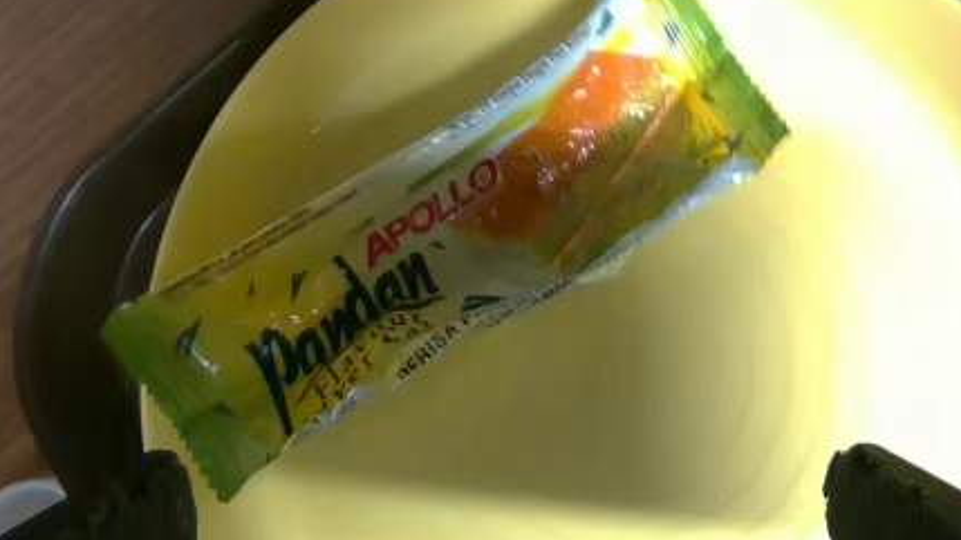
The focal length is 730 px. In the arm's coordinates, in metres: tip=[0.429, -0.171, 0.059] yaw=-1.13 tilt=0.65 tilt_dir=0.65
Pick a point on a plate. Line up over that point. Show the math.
Plate: at (899, 303)
Spot straight below the gripper: (545, 439)
Error right in the image ≈ 0.073 m
Error up in the image ≈ 0.029 m
Image right, in the arm's axes = (cos(yaw), sin(yaw)) = (cos(-1.13), sin(-1.13)) = (0.427, -0.904)
Image up, in the arm's axes = (-sin(yaw), cos(yaw)) = (0.904, 0.427)
Move = error right × image right + error up × image up = 0.073 × (0.427, -0.904) + 0.029 × (0.904, 0.427) = (0.057, -0.054) m
Goal = tip + move = (0.429, -0.171) + (0.057, -0.054) = (0.486, -0.225) m
Length of the move = √(0.057² + (-0.054)²) = 0.079 m
Lined up before the move (within 0.02 m)? 0.079 ≥ 0.02, so no
